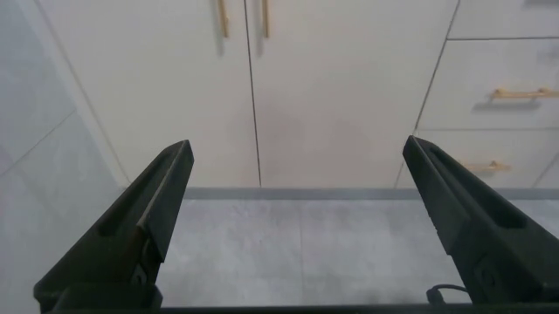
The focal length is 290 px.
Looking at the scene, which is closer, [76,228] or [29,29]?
[29,29]

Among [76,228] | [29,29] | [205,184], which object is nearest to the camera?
[29,29]

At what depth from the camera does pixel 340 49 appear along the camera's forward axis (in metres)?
0.598

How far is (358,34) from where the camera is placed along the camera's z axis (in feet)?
1.895

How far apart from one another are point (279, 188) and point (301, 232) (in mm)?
154

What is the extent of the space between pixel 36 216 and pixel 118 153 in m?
0.256

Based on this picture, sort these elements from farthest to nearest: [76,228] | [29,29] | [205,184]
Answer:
[205,184], [76,228], [29,29]

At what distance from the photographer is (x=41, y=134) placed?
582mm

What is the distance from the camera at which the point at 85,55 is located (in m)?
0.601

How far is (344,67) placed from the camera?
2.048 ft

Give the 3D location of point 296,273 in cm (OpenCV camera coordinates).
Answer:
(5.0, 31.4, 78.9)

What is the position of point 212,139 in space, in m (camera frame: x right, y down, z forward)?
(-0.175, -0.056, 0.758)

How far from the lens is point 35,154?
56.8cm

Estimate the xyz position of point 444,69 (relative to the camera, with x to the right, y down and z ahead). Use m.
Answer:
(0.368, -0.204, 0.624)

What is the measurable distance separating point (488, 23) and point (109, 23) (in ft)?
2.494

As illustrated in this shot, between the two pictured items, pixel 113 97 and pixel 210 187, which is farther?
pixel 210 187

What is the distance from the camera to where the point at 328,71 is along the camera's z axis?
0.632m

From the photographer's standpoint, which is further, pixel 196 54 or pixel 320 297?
pixel 320 297

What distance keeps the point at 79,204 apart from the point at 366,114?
2.428 ft

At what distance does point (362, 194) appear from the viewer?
0.974 metres

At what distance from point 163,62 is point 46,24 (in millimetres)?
228

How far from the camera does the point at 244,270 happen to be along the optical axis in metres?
0.794

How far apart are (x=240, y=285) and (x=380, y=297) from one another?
37.1 centimetres
